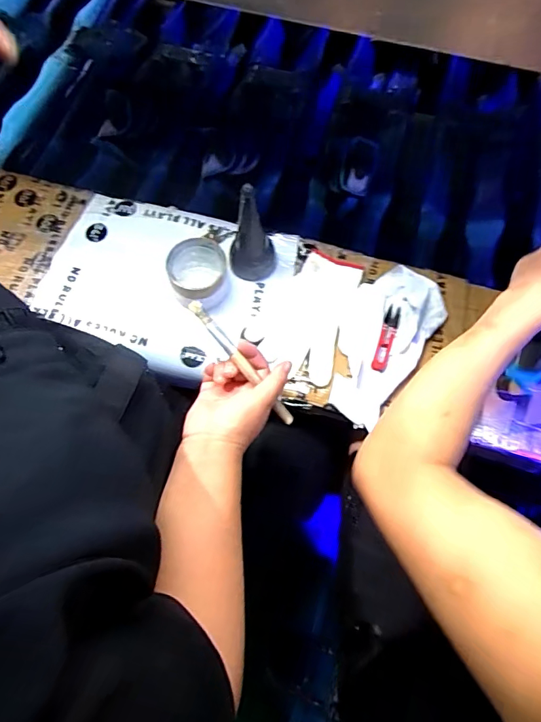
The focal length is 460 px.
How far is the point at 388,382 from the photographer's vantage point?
0.62m

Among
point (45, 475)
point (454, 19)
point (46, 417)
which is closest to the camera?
point (45, 475)

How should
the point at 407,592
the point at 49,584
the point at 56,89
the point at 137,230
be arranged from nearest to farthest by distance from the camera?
the point at 49,584 < the point at 407,592 < the point at 137,230 < the point at 56,89

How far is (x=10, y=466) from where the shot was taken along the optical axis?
9.97 inches

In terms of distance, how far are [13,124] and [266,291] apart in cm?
63.4

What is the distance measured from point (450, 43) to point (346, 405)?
0.40m

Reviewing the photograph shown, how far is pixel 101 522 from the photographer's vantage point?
26.2cm

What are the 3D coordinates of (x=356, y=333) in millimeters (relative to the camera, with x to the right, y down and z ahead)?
(120, -38, 642)

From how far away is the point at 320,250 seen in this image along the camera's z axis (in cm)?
69.5

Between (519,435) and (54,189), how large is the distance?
2.550ft

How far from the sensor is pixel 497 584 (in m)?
0.30

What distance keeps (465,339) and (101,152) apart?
71.7cm

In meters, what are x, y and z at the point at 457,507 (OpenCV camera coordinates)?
(0.144, 0.113, 0.355)

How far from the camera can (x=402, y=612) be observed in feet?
1.87

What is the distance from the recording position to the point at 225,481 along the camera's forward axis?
1.367ft

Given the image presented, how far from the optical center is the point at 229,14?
904 millimetres

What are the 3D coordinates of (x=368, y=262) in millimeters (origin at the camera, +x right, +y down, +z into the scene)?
(147, -148, 694)

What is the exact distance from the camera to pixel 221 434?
0.43m

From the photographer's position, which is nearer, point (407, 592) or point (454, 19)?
point (454, 19)

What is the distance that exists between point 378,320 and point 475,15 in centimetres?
35.6

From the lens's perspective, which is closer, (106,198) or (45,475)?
(45,475)

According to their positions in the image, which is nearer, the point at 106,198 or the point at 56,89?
the point at 106,198

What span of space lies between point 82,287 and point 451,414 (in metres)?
0.52
